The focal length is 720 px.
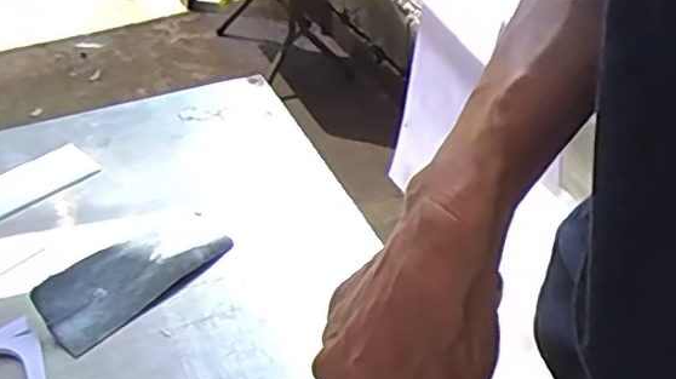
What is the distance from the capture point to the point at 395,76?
2.099 meters

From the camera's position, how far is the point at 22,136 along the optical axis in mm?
648

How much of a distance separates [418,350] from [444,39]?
4.768 ft

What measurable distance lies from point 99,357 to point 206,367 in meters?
0.070

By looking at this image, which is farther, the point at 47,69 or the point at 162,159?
the point at 47,69

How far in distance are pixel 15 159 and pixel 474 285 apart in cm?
47.3

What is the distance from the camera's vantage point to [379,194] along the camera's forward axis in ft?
5.650

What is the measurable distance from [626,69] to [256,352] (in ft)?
0.938

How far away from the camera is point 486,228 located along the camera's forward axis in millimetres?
297

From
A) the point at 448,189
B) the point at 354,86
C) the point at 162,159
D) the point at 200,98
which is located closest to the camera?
the point at 448,189

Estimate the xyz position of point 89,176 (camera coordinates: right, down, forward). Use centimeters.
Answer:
(-20.7, -1.1, 60.4)

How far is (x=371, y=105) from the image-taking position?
204.1 centimetres

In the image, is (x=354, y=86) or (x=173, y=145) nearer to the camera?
(x=173, y=145)

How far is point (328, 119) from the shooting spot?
203.2 centimetres

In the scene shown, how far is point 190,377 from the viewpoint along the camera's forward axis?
443mm

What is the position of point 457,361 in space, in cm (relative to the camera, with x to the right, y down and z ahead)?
(5.0, 7.2, 30.1)

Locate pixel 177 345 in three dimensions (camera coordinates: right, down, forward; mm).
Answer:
(-102, 100, 463)

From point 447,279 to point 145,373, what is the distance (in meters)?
0.234

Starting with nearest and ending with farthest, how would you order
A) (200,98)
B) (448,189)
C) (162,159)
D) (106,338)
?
(448,189) < (106,338) < (162,159) < (200,98)

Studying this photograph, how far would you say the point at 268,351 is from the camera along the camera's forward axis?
45.8cm

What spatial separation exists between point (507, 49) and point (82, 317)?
322 mm

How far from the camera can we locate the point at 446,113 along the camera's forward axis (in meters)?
1.714

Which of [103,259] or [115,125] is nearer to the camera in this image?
[103,259]
